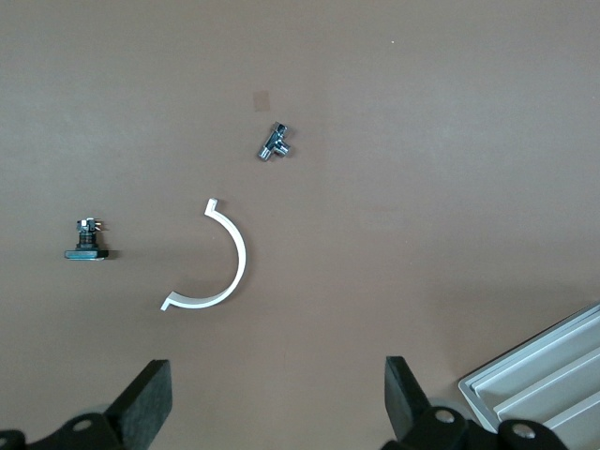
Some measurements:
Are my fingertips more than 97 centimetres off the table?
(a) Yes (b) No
(b) No
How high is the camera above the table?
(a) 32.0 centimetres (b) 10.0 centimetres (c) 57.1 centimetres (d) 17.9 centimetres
(c) 57.1 centimetres
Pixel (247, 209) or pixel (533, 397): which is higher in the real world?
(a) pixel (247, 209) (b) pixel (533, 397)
(b) pixel (533, 397)
